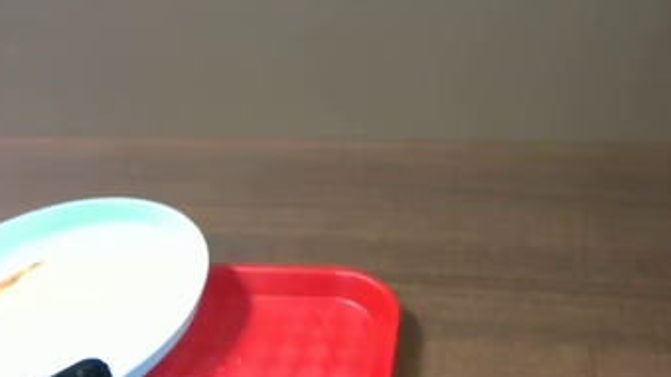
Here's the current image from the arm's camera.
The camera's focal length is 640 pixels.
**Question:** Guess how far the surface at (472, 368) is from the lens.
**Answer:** 349 mm

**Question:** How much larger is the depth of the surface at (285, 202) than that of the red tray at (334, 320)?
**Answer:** 145 mm

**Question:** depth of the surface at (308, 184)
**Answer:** 563 mm

